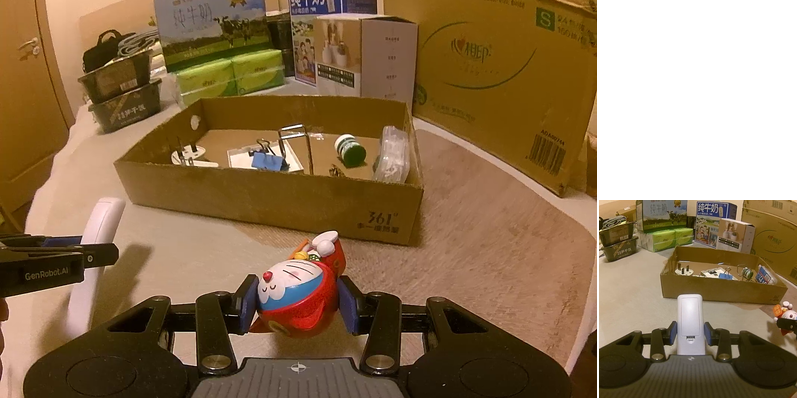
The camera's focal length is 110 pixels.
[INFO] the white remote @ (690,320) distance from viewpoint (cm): 14.7
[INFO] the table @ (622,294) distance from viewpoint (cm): 25.9
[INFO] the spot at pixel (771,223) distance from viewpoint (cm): 35.3
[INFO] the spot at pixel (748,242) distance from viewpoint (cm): 43.7
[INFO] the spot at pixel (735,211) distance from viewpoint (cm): 45.1
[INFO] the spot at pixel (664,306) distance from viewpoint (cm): 24.7
